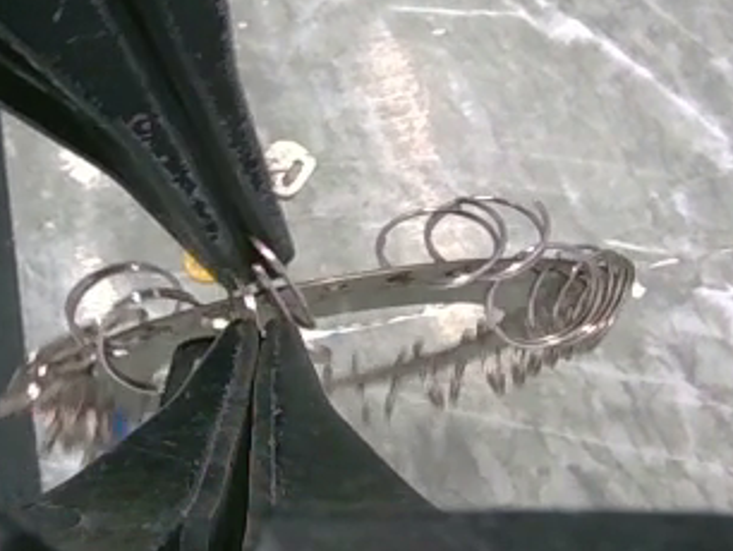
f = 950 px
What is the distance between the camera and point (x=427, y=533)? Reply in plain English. Close to 1.4 in.
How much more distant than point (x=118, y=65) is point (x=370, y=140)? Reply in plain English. It's 11.6 in deeper.
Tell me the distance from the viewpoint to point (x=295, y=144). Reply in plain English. Its depth is about 16.2 in.
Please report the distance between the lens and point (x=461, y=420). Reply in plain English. 15.1 in, roughly.
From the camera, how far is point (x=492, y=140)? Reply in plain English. 16.3 in from the camera.
